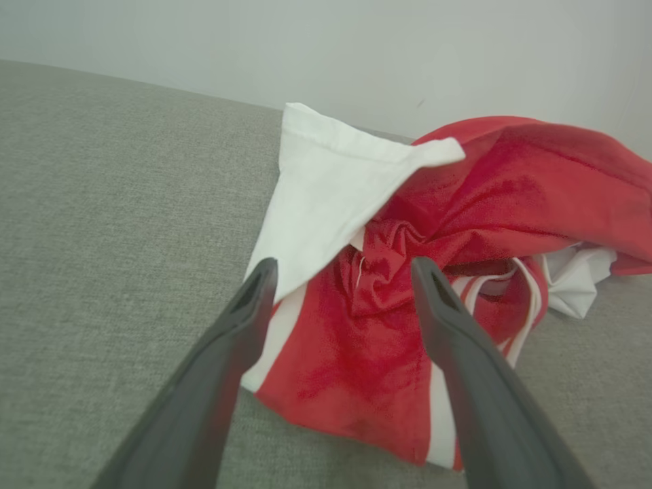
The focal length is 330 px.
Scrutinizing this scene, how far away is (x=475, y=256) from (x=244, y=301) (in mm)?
119

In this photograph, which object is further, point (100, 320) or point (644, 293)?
point (644, 293)

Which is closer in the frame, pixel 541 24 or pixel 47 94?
pixel 47 94

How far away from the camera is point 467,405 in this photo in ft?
0.213

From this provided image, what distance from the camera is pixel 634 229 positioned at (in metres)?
0.176

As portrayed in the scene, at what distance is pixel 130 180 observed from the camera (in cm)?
20.1

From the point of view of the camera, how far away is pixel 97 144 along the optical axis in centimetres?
22.4

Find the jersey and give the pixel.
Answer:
(516,190)

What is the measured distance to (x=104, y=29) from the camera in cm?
44.6

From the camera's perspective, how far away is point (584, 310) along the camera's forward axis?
0.187 m

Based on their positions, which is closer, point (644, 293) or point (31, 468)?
point (31, 468)

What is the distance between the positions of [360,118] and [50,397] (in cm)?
51.8

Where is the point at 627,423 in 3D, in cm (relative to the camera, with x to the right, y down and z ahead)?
(15.9, 9.4, 15.4)

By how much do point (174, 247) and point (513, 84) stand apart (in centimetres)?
56.7

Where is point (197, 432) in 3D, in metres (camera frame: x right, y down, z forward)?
(-0.024, 0.035, 0.060)

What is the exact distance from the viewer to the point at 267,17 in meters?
0.448

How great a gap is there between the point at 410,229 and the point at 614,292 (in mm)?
192

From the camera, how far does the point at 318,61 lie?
48.3cm
